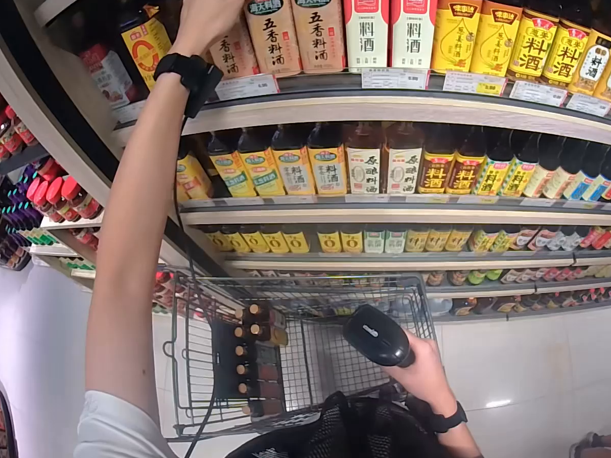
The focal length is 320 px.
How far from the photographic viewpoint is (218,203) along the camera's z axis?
73.9cm

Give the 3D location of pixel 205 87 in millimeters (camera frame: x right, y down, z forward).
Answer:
(-126, -169, 341)

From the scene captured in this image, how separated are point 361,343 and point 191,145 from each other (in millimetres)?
515

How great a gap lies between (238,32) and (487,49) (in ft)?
1.123

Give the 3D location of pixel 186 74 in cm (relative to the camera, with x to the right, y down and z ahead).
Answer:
(-12.9, -15.9, 28.3)

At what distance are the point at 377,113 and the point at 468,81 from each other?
14.4 cm

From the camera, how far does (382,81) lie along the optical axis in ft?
1.322

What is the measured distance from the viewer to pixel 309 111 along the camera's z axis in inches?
17.58

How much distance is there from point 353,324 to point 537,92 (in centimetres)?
44.9

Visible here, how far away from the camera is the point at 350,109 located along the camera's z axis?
42.8 cm

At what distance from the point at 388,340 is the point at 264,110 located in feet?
1.253

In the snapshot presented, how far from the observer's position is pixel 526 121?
0.364 m

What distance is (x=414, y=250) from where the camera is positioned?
0.876 m

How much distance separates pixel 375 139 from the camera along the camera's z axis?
53.3 cm

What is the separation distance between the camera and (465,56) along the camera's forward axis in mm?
346

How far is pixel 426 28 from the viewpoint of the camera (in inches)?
12.79

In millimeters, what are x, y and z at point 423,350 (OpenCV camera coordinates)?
(164, 173, 401)

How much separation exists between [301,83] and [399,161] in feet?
0.778
